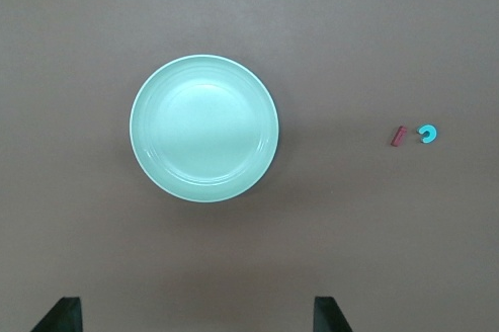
The gap between the jaw tips and the green plate at <203, 129> is about 15.3 inches.
